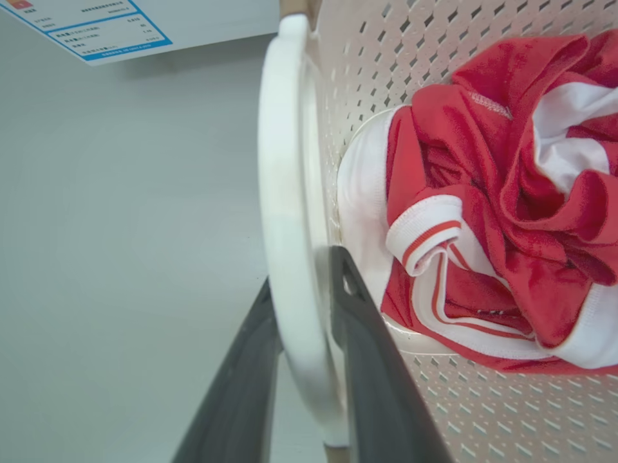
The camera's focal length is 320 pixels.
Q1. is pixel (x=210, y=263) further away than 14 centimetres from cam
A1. yes

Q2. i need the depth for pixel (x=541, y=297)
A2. Roughly 15 centimetres from the viewpoint.

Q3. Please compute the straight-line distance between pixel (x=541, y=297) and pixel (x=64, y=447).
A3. ~37 centimetres

